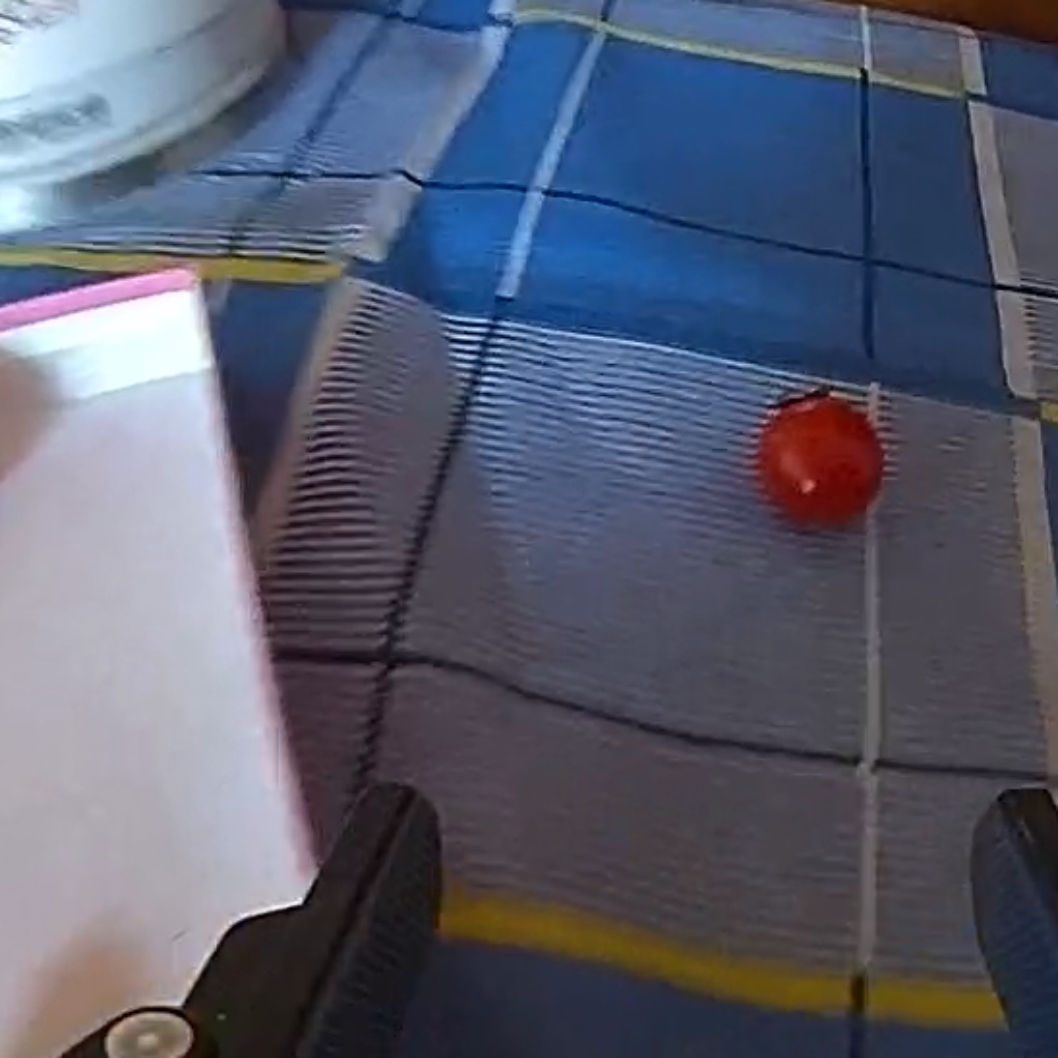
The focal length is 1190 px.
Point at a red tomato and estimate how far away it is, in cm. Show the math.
Location: (813, 453)
Endpoints: (820, 391), (820, 525)
Span in the image = 525 - 391 = 134 px
True span ~ 2.9 cm
Distance = focal length * true span / span in the image = 1190 * 2.9 / 134 = 25.8 cm
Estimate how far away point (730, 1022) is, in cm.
18.7
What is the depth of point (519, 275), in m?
0.303
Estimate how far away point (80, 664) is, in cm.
21.5
